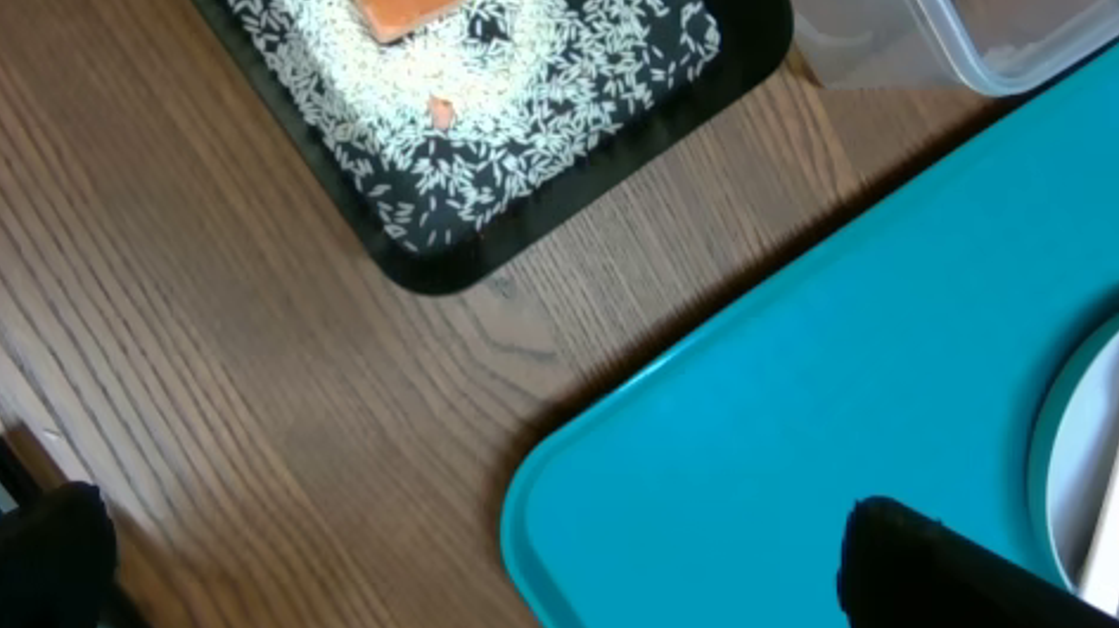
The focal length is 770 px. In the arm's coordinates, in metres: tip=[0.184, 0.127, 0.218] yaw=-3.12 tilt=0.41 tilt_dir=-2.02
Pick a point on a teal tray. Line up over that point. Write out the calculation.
Teal tray: pixel (852, 389)
Going straight down, the gripper lands at: (371, 283)
Error right in the image ~ 0.222 m
Error up in the image ~ -0.054 m
Image right, in the arm's axes = (cos(yaw), sin(yaw)) = (cos(-3.12), sin(-3.12)) = (-1.000, -0.022)
Image up, in the arm's axes = (-sin(yaw), cos(yaw)) = (0.022, -1.000)
Move = error right * image right + error up * image up = 0.222 * (-1.000, -0.022) + (-0.054) * (0.022, -1.000) = (-0.223, 0.049) m
Target = tip + move = (0.184, 0.127) + (-0.223, 0.049) = (-0.039, 0.176) m
Length of the move = sqrt((-0.223)**2 + 0.049**2) = 0.228 m
Already lined up (within 0.02 m)? 0.228 >= 0.02, so no
